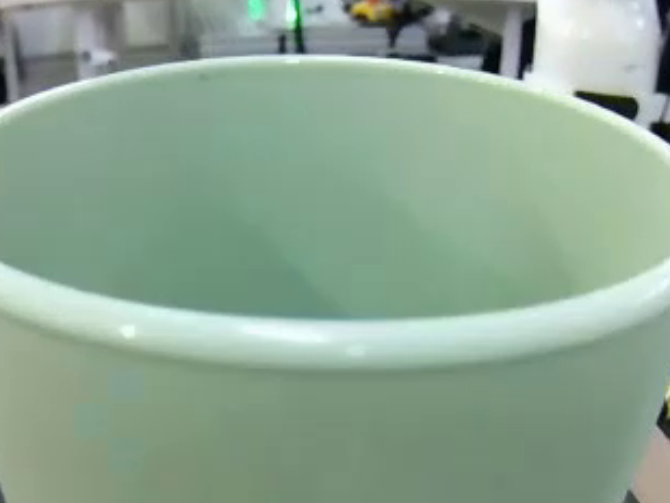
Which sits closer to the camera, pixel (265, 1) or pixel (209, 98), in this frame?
pixel (209, 98)
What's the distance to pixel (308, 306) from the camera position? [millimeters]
123mm
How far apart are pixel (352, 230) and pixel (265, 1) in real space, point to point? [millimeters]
2156mm
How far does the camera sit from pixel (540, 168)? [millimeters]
99mm
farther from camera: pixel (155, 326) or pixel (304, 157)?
pixel (304, 157)
